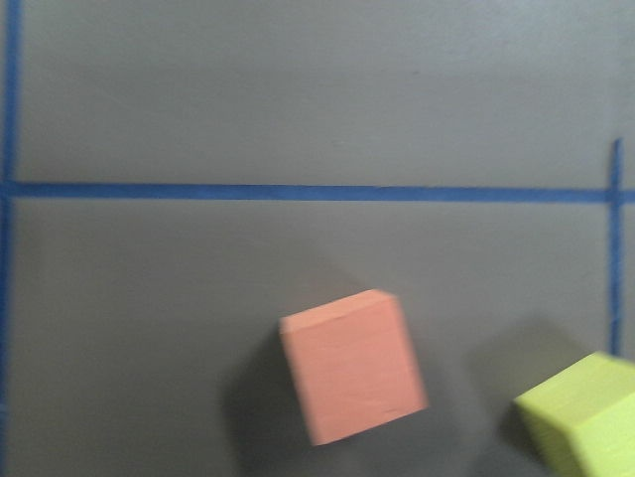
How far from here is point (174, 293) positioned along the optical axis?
10.71 inches

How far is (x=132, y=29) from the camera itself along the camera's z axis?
0.270m

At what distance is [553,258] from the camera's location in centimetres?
30.6

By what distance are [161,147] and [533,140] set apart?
9.32 inches

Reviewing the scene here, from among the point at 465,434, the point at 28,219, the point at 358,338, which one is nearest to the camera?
the point at 358,338

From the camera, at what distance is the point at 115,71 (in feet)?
0.881

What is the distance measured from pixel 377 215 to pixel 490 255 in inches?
3.14

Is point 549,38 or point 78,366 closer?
point 78,366

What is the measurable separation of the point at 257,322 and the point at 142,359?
0.070 metres

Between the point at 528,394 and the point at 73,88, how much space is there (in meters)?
0.335

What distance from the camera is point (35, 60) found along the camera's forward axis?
263 millimetres

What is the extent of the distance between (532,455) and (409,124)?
9.04 inches

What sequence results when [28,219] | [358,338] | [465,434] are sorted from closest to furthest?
[358,338] < [28,219] < [465,434]

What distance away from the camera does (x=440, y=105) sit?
0.295 m

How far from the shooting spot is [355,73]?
0.288 m

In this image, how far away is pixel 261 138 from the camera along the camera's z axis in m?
0.280

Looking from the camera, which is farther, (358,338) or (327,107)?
(327,107)

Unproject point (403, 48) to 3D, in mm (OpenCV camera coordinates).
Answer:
(54, -122, 292)

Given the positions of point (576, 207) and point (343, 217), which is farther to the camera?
point (576, 207)

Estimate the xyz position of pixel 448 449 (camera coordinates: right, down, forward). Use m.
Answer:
(0.084, 0.133, 0.295)

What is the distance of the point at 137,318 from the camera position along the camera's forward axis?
269 mm

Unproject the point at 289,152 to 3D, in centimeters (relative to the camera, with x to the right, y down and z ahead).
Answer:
(-1.8, -5.4, 28.2)

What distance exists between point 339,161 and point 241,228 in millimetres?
73
